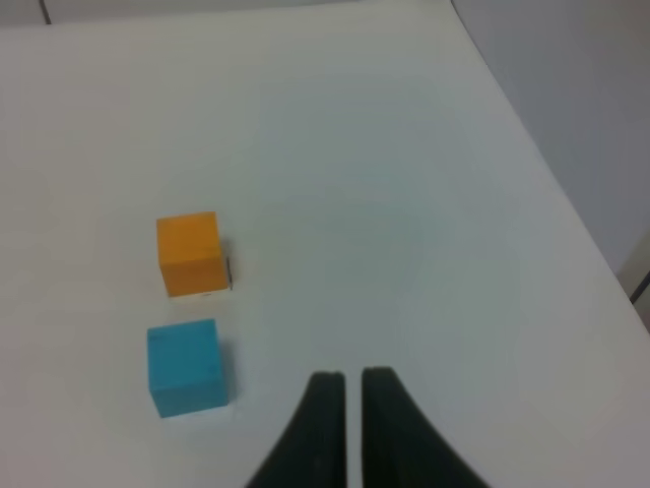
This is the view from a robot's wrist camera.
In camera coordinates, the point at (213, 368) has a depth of 36.2 centimetres.
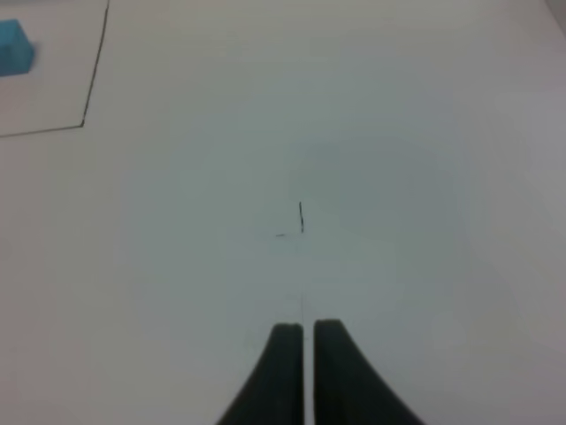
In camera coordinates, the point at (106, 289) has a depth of 42.1 centimetres.
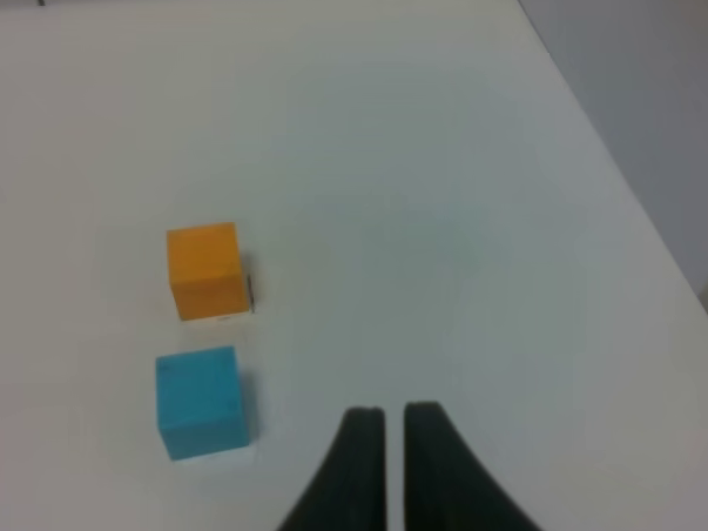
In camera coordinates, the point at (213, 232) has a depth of 43.3 centimetres.
